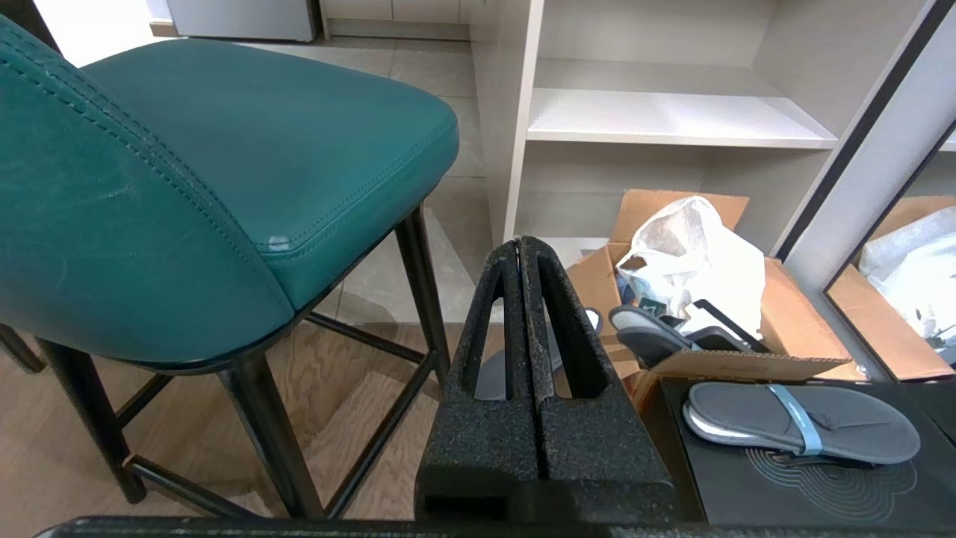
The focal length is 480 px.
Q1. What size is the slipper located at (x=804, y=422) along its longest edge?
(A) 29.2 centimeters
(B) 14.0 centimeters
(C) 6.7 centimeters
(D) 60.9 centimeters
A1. A

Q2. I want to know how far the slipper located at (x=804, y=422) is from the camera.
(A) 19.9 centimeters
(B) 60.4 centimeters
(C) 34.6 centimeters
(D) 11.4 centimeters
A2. B

